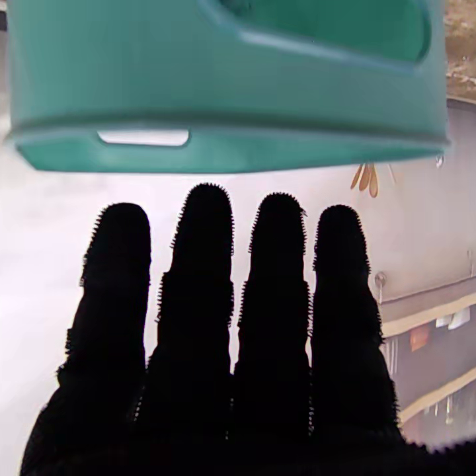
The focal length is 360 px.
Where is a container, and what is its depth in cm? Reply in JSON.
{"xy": [223, 80], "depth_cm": 8.4}
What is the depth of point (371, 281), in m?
0.67
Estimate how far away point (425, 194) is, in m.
0.74
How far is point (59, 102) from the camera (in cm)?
8.4
